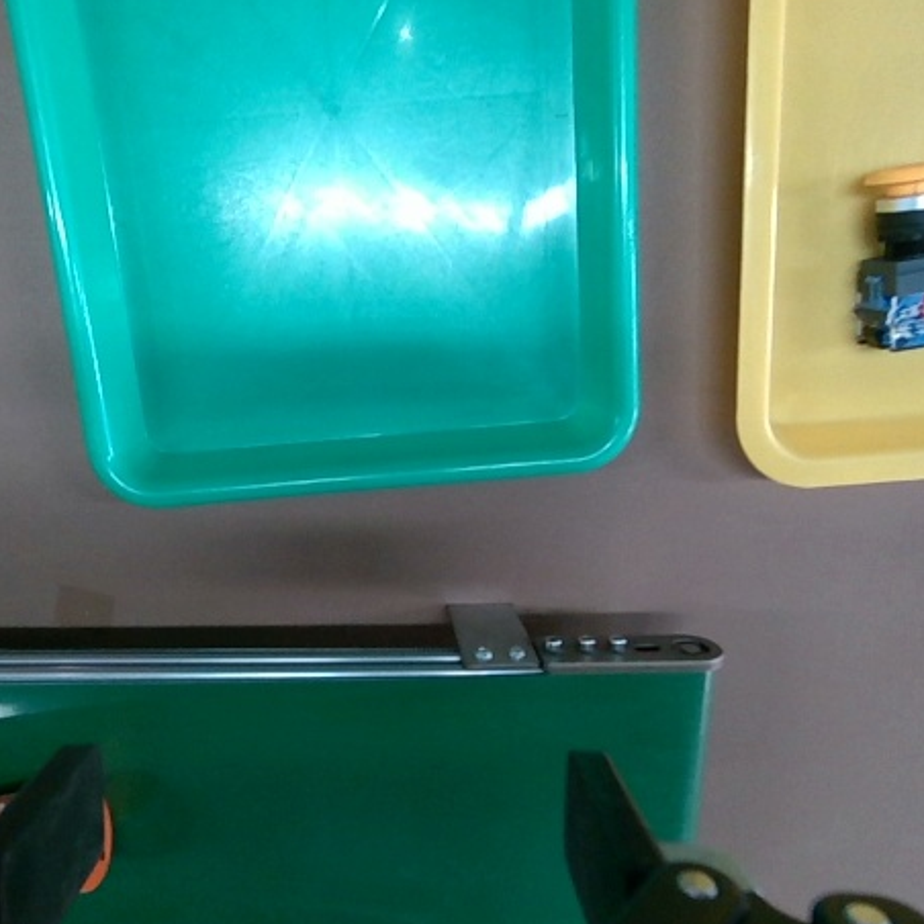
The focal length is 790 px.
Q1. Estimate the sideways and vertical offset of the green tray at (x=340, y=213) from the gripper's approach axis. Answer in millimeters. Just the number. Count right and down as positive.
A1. (-11, -158)

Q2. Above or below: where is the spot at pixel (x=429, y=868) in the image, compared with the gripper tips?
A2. below

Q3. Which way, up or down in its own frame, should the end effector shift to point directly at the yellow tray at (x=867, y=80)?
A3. up

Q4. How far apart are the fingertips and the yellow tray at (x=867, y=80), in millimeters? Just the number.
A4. 370

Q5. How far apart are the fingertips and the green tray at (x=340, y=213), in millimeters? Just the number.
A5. 266

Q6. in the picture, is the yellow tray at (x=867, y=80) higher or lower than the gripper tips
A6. higher

